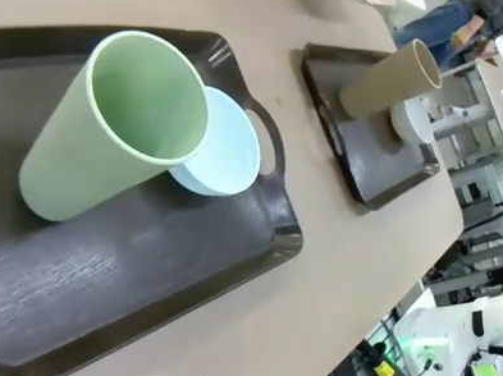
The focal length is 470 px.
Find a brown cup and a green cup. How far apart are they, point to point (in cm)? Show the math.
Brown cup: at (408, 73), depth ≈ 67.8 cm
Green cup: at (129, 118), depth ≈ 31.9 cm
Offset across the image ≈ 31.9 cm
Depth offset = 67.8 - 31.9 = 35.9 cm
Total distance = sqrt(offset across the image^2 + depth offset^2) = sqrt(31.9^2 + 35.9^2) = 48.0 cm
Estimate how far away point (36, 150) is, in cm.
28.4
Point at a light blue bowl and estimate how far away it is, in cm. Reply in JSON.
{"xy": [224, 166], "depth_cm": 43.6}
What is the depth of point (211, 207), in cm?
48.3
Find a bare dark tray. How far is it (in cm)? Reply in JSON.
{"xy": [47, 297], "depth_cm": 31.9}
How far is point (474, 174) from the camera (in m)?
2.597
